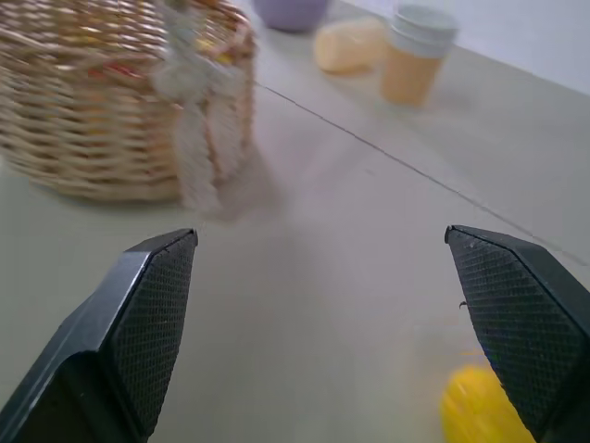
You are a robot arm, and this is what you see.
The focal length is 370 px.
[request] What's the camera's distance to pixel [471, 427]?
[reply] 6.1 in.
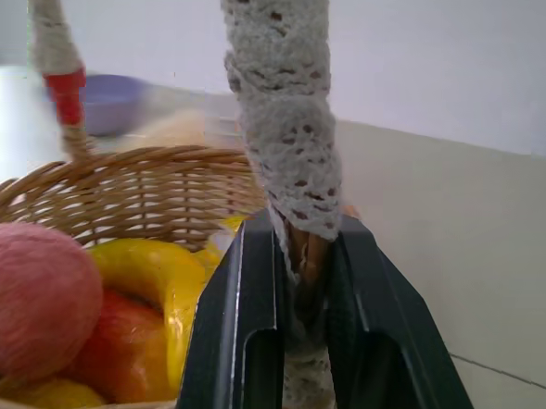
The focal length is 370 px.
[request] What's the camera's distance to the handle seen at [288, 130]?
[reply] 2.4 in.
